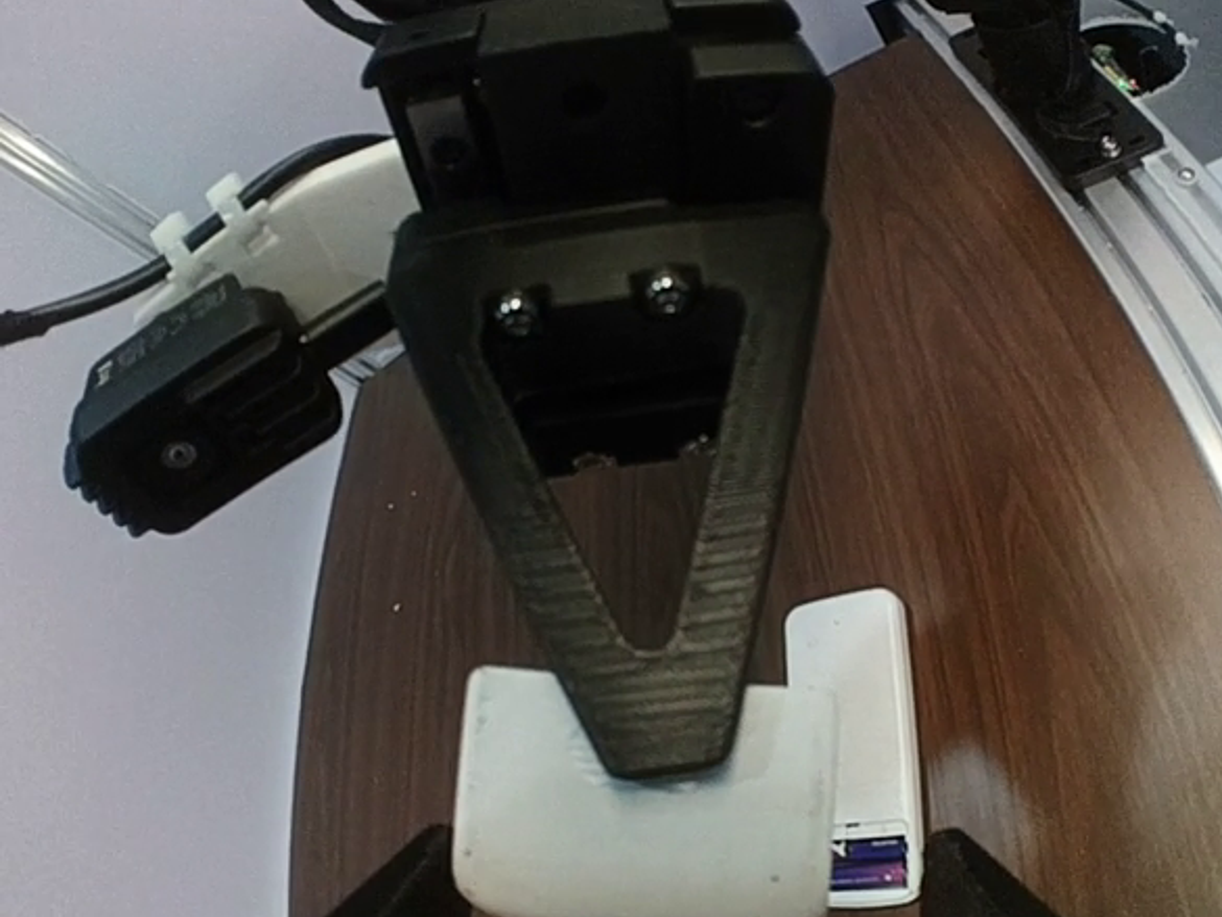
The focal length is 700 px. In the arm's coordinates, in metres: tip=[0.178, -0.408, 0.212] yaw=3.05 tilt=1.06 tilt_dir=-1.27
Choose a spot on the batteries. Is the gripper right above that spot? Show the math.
Batteries: at (872, 863)
Going straight down, the gripper lands at: (694, 870)
Gap right in the image: about -0.043 m, after correcting for the viewing angle (in raw pixels, the point is right of the landing spot)
Gap up in the image: about 0.000 m
Image right, in the arm's axes = (cos(yaw), sin(yaw)) = (cos(3.05), sin(3.05)) = (-0.996, 0.091)
Image up, in the arm's axes = (-sin(yaw), cos(yaw)) = (-0.091, -0.996)
Move = gap right * image right + gap up * image up = -0.043 * (-0.996, 0.091) + 0.000 * (-0.091, -0.996) = (0.043, -0.004) m
Target = tip + move = (0.178, -0.408) + (0.043, -0.004) = (0.221, -0.412) m
Length of the move = sqrt(0.043^2 + (-0.004)^2) = 0.043 m
Lined up (within 0.02 m)? 0.043 >= 0.02, so no
